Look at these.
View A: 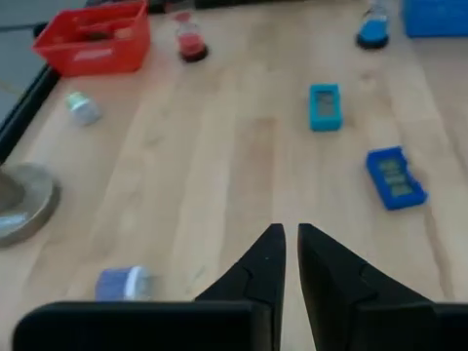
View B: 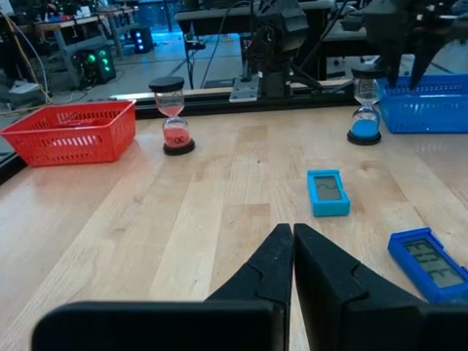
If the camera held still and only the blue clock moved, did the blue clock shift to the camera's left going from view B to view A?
no
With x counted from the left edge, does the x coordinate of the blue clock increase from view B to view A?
yes
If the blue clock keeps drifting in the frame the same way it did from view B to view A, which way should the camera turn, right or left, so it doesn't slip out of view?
right
